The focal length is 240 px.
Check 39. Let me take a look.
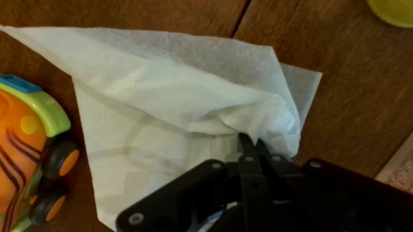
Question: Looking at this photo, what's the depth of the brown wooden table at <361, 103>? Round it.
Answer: From the lens, the brown wooden table at <361, 103> is about 16 centimetres away.

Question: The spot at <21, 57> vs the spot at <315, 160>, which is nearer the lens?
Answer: Of the spot at <21, 57> and the spot at <315, 160>, the camera is closer to the spot at <315, 160>.

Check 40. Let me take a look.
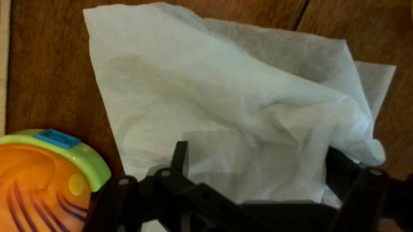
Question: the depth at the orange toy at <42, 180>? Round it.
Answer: The z-distance from the camera to the orange toy at <42, 180> is 13 centimetres.

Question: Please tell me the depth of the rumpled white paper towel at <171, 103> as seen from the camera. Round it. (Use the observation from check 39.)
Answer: The rumpled white paper towel at <171, 103> appears at a camera distance of 15 centimetres.

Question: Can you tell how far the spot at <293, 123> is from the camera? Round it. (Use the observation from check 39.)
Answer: The spot at <293, 123> is at a depth of 15 centimetres.

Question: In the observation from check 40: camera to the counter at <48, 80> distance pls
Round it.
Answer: From where the picture was taken, the counter at <48, 80> is about 16 centimetres away.

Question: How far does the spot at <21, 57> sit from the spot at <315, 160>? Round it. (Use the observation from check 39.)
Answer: The spot at <315, 160> and the spot at <21, 57> are 20 centimetres apart.

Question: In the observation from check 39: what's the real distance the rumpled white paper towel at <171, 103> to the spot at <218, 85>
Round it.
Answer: The spot at <218, 85> lies at a distance from the rumpled white paper towel at <171, 103> of about 3 centimetres.

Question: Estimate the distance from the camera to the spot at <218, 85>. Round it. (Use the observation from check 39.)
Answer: The camera is separated from the spot at <218, 85> by 15 centimetres.

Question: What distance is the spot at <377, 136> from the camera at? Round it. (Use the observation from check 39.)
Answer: The distance from the camera to the spot at <377, 136> is 17 centimetres.

